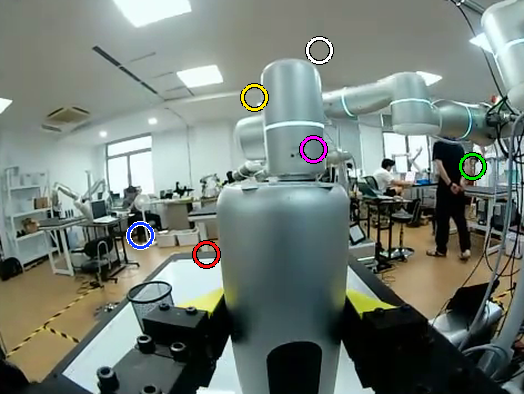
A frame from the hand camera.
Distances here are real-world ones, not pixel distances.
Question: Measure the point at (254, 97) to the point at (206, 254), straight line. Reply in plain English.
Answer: Best guess: 3.84 m.

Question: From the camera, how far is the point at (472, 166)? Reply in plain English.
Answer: Its depth is about 4.24 m.

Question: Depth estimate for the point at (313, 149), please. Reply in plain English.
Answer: That's 0.34 m.

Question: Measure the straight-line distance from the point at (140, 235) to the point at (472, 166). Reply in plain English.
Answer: Looks like 8.25 m.

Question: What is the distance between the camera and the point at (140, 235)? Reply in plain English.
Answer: 4.59 m, roughly.

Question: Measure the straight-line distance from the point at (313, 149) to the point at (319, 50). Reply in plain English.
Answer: 2.98 m

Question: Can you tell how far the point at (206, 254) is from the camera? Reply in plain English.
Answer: The camera is 0.87 m from the point at (206, 254).

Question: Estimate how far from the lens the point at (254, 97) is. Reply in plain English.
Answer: About 4.11 m.

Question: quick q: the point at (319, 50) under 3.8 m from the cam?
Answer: yep

